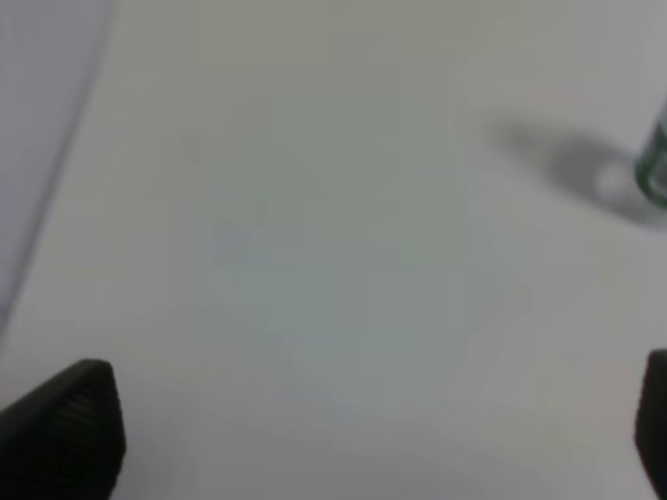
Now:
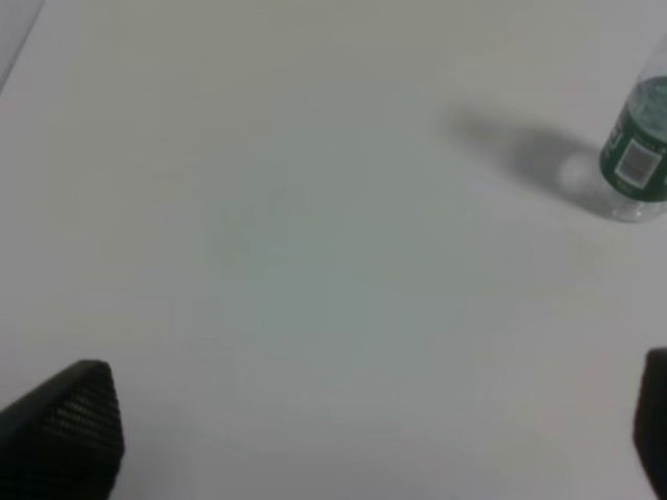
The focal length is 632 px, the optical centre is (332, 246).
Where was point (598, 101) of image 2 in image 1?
[635, 109]
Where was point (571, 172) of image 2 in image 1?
[607, 179]
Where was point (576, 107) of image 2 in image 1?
[613, 116]
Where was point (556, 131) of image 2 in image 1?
[593, 140]
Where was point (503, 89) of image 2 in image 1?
[543, 98]
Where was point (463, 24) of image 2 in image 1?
[504, 34]
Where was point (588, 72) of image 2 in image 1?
[625, 80]
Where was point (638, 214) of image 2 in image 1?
out of view
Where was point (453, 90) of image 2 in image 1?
[495, 100]
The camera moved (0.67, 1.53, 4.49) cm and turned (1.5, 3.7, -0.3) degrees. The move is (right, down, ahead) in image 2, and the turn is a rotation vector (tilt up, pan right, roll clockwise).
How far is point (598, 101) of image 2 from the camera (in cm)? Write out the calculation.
In image 1: (635, 109)
Lens distortion: small
Without the rotation = (635, 109) rotated by (-1.5, -3.7, 0.3) degrees = (585, 131)
Shift in y = 131 - 101 = 30 px
Pixels from centre = 131 - 246 = -115 px
Depth = (focal length * move down - pixels from centre * move ahead) / shift = (632 * 1.53 - (-115) * 4.49) / 30 = (966.96 - (-516.35)) / 30 = 1483.31 / 30 = 49.4 cm
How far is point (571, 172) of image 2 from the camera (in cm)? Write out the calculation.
In image 1: (607, 179)
Lens distortion: small
Without the rotation = (607, 179) rotated by (-1.5, -3.7, 0.3) degrees = (559, 198)
Shift in y = 198 - 172 = 26 px
Pixels from centre = 198 - 246 = -48 px
Depth = (focal length * move down - pixels from centre * move ahead) / shift = (632 * 1.53 - (-48) * 4.49) / 26 = (966.96 - (-215.52)) / 26 = 1182.48 / 26 = 45.5 cm
